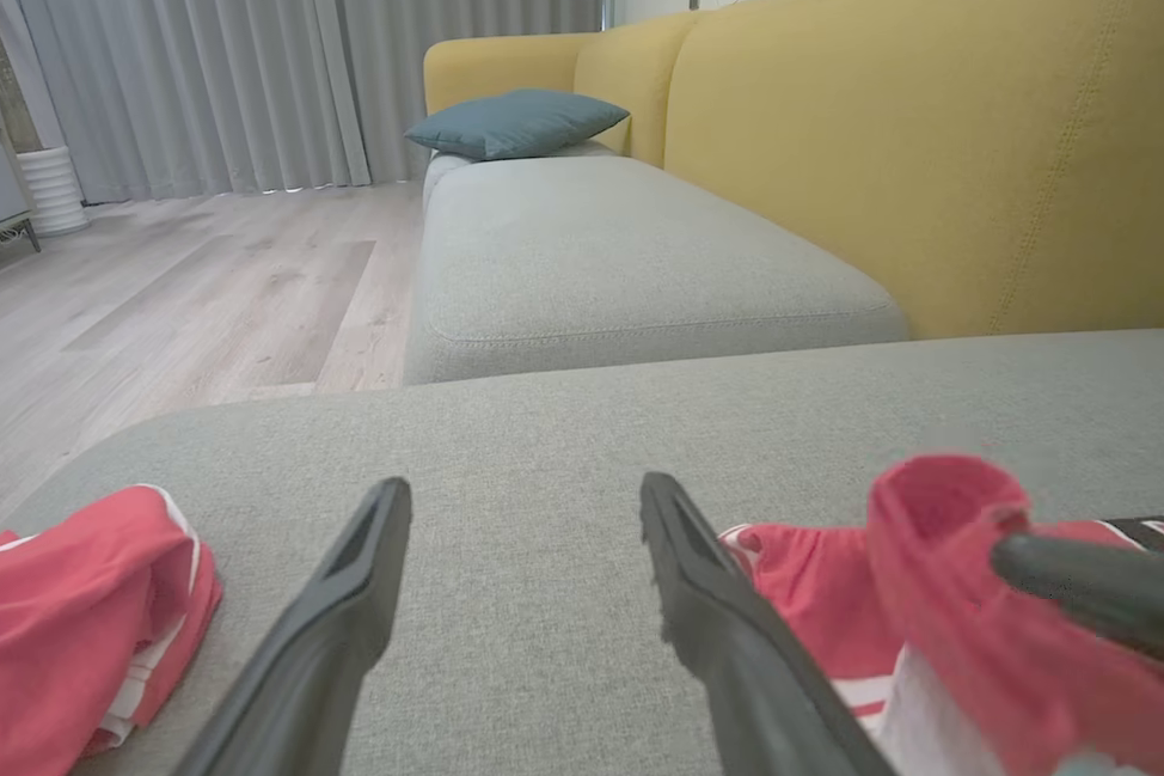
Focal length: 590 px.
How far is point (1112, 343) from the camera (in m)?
0.438
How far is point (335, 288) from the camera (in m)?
1.794
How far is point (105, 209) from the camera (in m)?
3.158
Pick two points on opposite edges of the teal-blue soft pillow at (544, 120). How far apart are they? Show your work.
Physical span ≈ 64.9 cm
Endpoints: (406, 132), (628, 114)
Span in the image = √((628 − 406)² + (132 − 114)²) = 223 px
